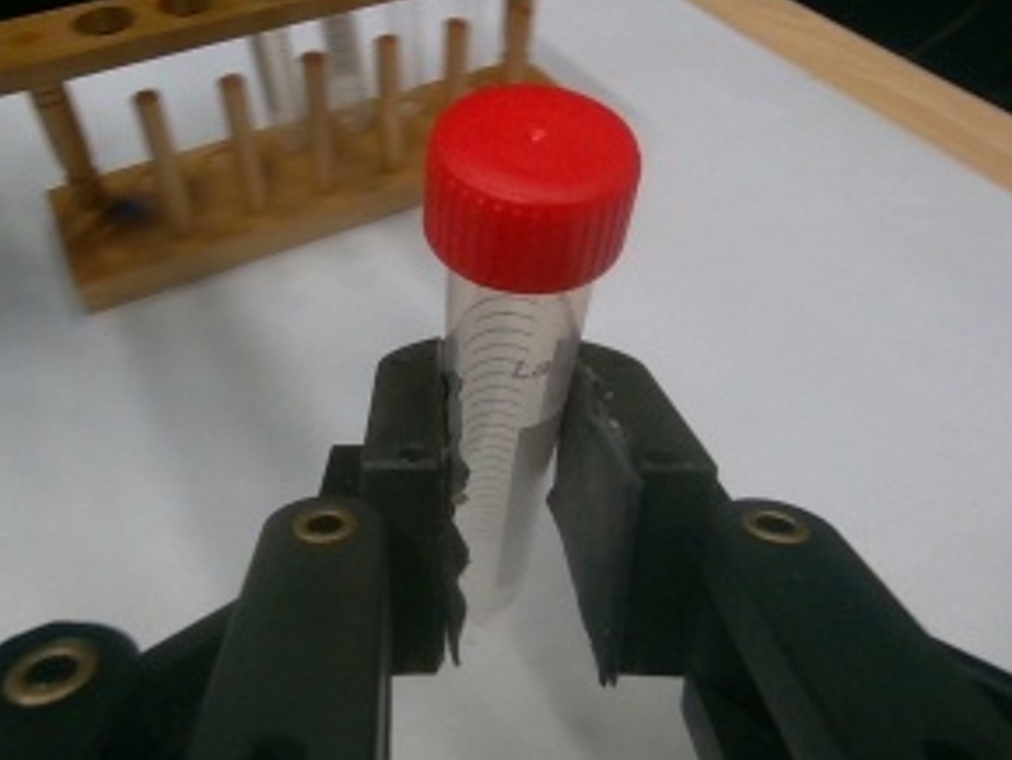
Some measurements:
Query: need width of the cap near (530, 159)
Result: 17 millimetres.
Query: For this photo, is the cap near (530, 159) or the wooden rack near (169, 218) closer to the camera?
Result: The cap.
